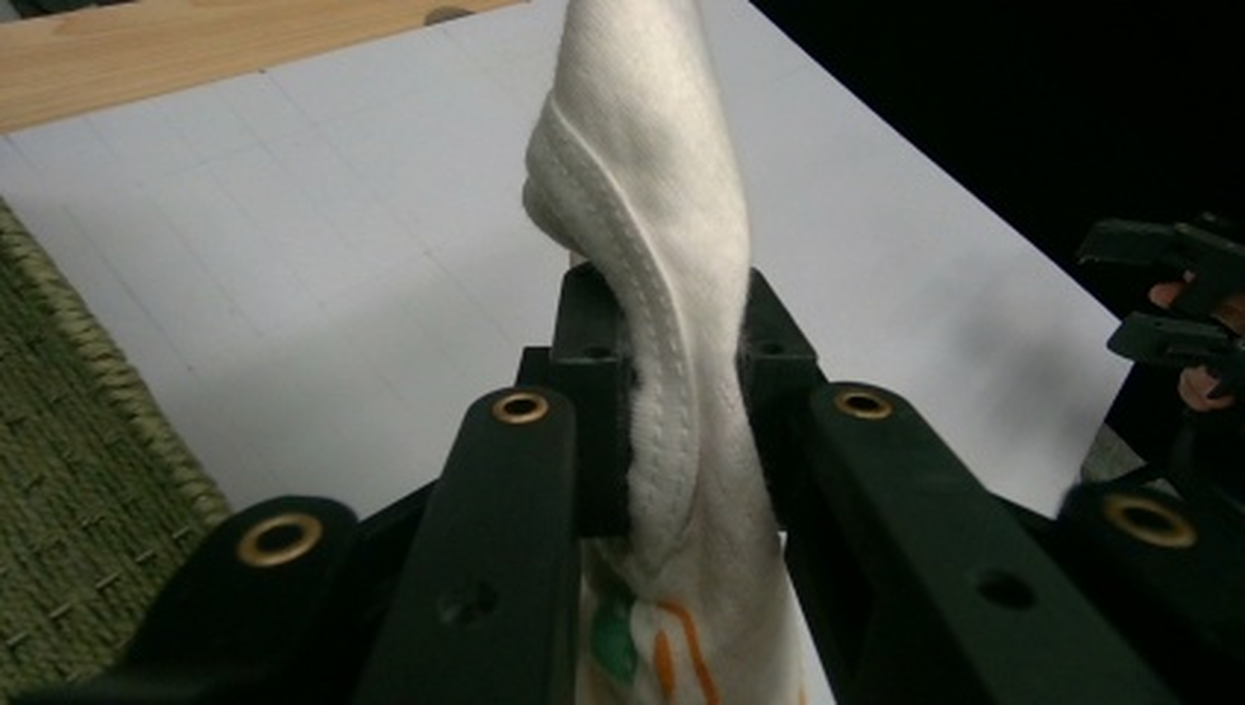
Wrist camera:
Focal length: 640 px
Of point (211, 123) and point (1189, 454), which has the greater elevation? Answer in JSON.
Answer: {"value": "point (1189, 454)"}
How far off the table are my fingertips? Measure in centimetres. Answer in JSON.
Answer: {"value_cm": 19}
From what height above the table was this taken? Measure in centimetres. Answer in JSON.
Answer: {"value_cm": 28}
